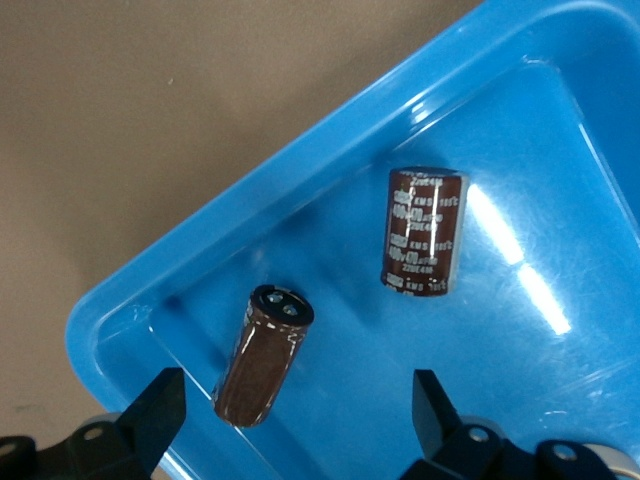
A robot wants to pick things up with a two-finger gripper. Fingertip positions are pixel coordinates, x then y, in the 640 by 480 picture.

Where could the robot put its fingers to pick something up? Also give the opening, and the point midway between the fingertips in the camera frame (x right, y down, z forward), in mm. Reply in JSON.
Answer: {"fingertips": [[357, 218], [482, 228]], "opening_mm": 51, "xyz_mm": [40, -8, 160]}

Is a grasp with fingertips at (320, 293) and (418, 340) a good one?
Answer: No

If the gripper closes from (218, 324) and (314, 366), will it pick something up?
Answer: Yes

